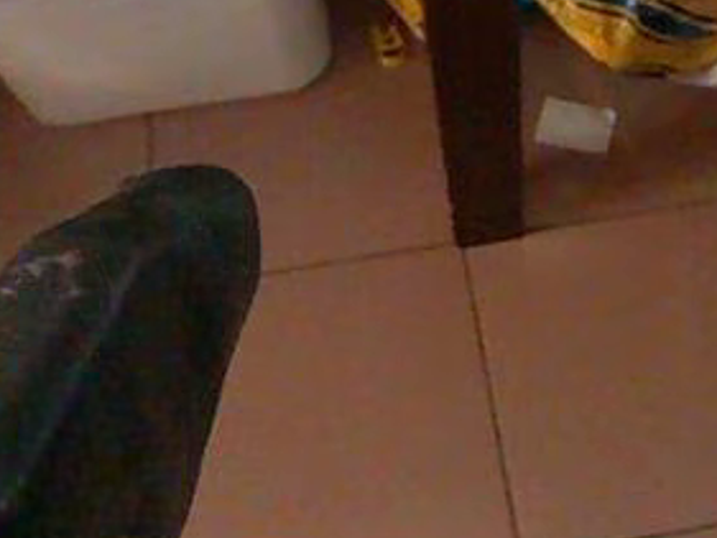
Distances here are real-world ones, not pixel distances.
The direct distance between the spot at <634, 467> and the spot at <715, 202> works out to 26.2 centimetres.
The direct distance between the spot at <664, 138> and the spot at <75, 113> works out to 55.1 centimetres.
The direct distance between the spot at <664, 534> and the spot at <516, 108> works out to 34.8 centimetres.
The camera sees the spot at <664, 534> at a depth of 79.7 centimetres.
